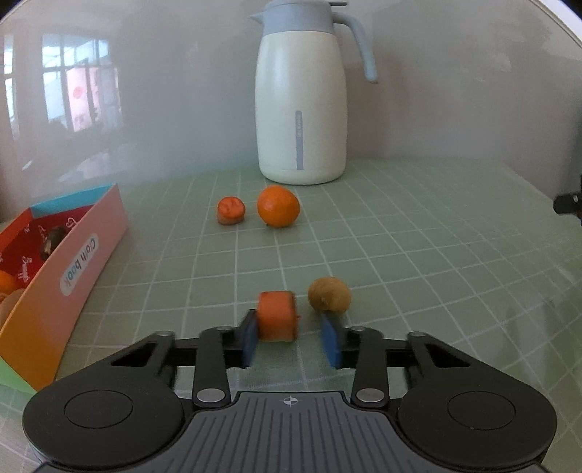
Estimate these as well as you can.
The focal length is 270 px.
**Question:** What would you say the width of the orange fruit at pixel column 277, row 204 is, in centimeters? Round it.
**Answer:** roughly 4 centimeters

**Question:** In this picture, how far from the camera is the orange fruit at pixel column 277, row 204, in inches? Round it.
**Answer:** roughly 10 inches

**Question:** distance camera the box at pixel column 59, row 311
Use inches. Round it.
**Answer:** roughly 6 inches

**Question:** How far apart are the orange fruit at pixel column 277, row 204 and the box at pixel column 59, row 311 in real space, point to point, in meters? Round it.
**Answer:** roughly 0.21 meters

